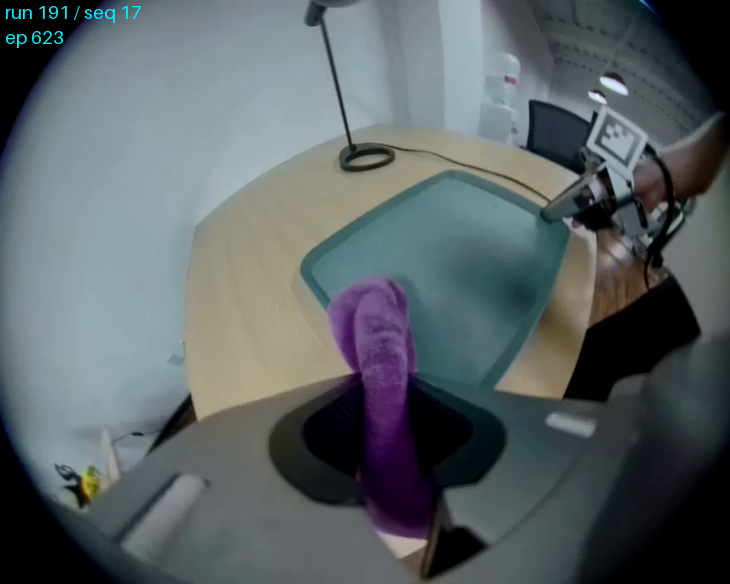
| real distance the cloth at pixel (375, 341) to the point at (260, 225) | 331 millimeters |
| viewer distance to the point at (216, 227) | 352 millimeters |
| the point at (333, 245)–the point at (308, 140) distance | 622 millimeters |
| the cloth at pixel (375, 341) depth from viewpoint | 103 millimeters |
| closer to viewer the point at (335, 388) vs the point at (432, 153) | the point at (335, 388) |
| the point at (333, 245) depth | 220 millimeters |
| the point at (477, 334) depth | 135 millimeters |
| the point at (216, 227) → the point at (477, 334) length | 586 millimeters |
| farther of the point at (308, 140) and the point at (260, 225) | the point at (308, 140) |
